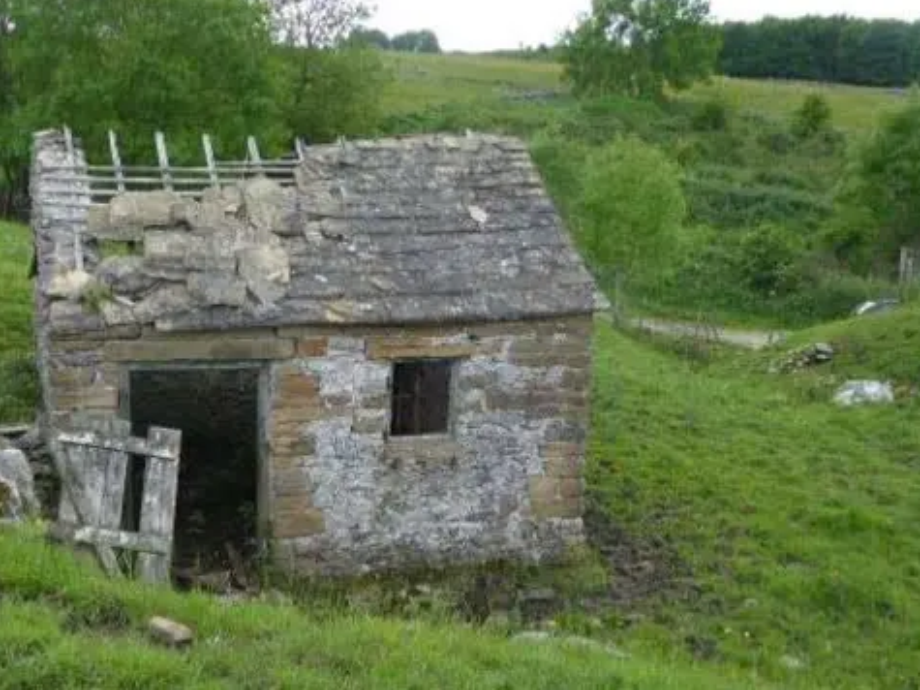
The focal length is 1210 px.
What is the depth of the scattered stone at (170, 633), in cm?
717.6
